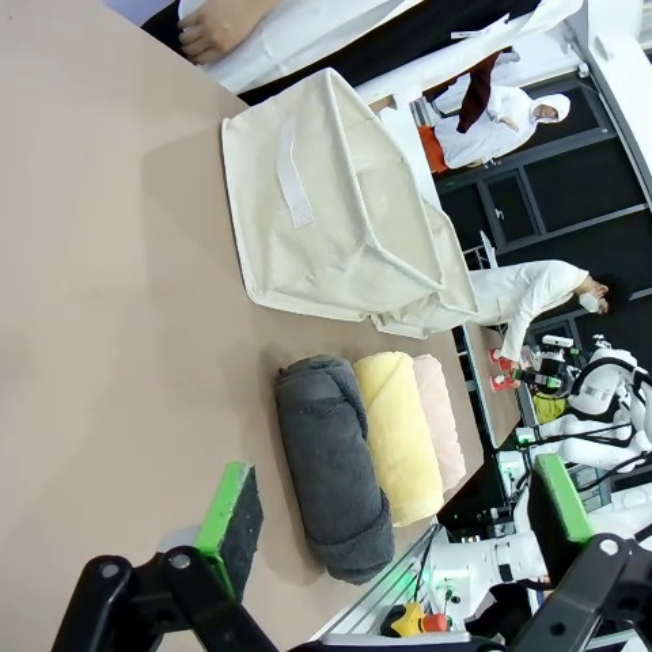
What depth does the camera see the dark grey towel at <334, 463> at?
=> Approx. 0.413 m
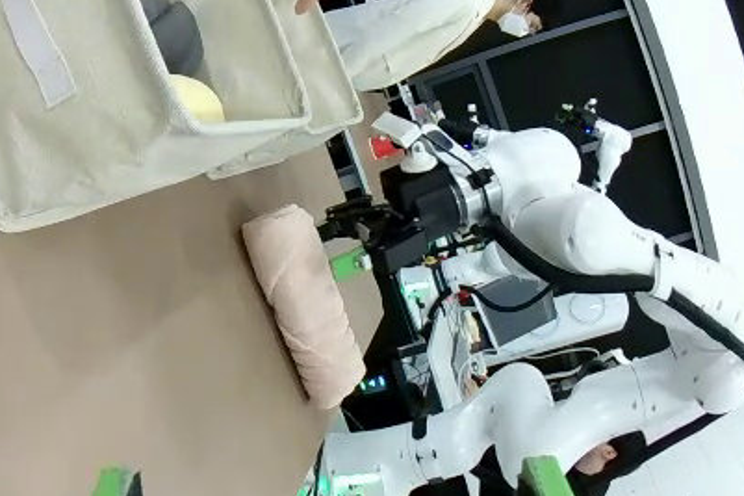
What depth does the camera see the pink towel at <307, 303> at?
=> Approx. 0.688 m
